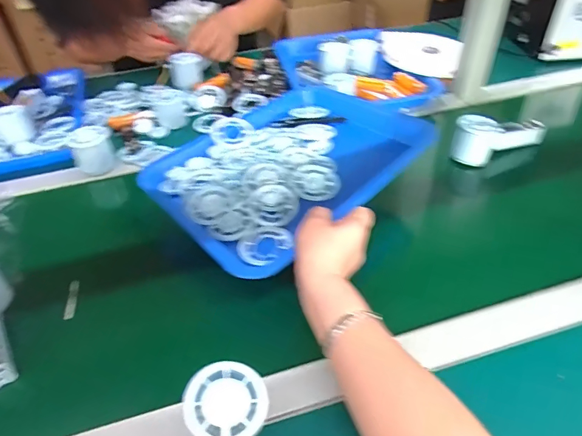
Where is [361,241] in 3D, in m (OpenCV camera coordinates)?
(0.074, 0.025, 0.454)

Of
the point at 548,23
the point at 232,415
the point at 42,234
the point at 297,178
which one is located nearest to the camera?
the point at 232,415

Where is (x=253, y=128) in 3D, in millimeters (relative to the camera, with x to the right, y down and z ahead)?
(-56, -133, 644)

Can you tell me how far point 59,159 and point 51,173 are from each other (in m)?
0.027

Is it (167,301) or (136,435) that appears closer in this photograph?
(136,435)

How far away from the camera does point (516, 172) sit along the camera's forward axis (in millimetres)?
697

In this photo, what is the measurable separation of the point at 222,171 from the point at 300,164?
107mm

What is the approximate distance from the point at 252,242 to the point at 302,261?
0.099 meters

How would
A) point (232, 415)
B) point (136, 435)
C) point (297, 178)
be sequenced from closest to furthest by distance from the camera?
point (232, 415), point (136, 435), point (297, 178)

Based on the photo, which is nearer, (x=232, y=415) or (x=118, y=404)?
(x=232, y=415)

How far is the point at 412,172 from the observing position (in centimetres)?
66.0

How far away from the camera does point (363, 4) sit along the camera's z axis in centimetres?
245.1

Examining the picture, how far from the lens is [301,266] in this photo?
42.7cm

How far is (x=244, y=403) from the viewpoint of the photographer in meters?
0.313

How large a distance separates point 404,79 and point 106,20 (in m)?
0.573

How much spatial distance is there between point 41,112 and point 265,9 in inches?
20.76

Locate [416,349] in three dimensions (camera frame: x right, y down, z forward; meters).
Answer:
(0.164, 0.172, 0.567)

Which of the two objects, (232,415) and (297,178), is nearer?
(232,415)

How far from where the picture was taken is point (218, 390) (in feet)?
1.038

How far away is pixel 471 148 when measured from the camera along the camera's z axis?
646mm

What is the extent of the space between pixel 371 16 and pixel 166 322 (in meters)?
2.325

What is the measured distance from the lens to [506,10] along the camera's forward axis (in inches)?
27.03

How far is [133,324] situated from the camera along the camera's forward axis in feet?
1.828
